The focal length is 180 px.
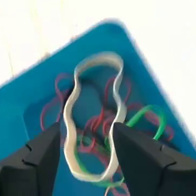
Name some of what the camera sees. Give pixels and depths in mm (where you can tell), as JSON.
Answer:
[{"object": "tan band", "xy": [93, 117]}, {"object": "bin", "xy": [11, 117], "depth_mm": 228}]

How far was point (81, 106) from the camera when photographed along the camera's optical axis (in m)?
0.229

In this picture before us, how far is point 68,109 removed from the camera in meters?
0.205

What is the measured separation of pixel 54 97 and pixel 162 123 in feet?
0.461

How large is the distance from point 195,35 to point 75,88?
0.145 metres

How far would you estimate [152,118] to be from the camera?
0.198 meters

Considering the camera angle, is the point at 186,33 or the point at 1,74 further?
the point at 1,74

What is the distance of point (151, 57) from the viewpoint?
0.722 ft

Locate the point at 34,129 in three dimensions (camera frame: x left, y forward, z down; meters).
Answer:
(0.091, 0.240, 0.046)

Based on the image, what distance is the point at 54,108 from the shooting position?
239 mm

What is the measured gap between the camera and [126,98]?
8.52 inches

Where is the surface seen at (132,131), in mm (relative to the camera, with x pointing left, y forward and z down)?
(-17, 93, 17)

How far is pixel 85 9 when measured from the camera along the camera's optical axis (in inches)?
10.08

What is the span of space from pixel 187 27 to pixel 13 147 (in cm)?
25.0

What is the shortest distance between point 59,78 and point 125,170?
6.27 inches

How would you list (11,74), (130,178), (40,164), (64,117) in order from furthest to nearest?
(11,74) → (64,117) → (130,178) → (40,164)

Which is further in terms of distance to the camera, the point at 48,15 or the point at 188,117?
the point at 48,15

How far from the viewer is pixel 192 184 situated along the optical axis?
51 mm
